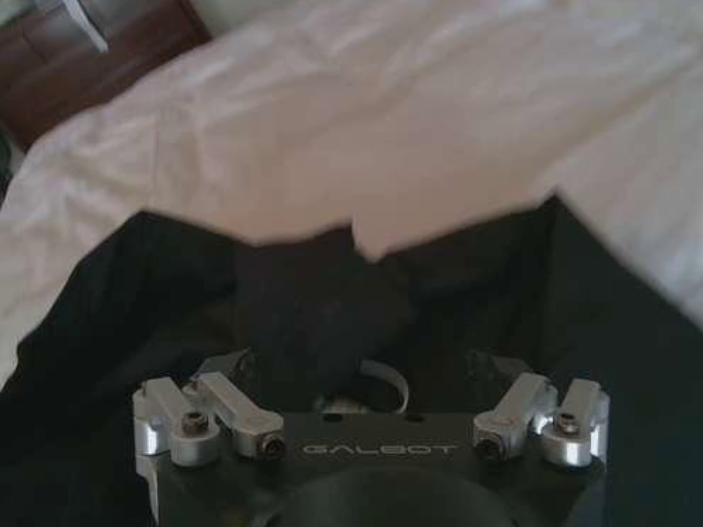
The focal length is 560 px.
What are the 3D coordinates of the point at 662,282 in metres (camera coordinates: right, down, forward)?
(0.196, 0.012, 0.355)

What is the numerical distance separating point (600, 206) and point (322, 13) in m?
0.99

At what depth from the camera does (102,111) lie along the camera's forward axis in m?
1.47

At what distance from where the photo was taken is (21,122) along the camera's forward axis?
2.74m

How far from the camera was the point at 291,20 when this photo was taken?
130.3 cm

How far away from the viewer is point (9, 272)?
0.87 metres

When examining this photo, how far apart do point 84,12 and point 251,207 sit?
2462mm

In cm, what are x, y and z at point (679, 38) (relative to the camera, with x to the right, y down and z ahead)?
(31.9, -21.9, 53.5)

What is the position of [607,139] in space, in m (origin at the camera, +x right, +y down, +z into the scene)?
(0.215, -0.105, 0.468)

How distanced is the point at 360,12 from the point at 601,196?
0.82 metres

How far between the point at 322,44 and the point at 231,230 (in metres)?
0.56

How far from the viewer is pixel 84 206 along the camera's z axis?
96.4 cm

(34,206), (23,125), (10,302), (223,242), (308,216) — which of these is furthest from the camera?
(23,125)

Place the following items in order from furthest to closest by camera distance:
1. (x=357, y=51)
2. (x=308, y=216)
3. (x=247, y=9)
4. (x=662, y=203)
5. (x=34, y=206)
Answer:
(x=247, y=9) > (x=34, y=206) > (x=357, y=51) > (x=308, y=216) > (x=662, y=203)

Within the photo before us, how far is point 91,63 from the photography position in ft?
8.78

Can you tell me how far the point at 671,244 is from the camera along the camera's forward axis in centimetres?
37.2

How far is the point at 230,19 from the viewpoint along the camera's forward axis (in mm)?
3192

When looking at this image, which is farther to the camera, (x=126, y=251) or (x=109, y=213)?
(x=109, y=213)

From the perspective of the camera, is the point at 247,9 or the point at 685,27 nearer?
the point at 685,27

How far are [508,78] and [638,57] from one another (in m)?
0.13

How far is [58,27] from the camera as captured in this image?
8.370 feet

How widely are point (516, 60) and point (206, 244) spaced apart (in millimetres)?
411

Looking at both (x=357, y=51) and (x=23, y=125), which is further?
(x=23, y=125)
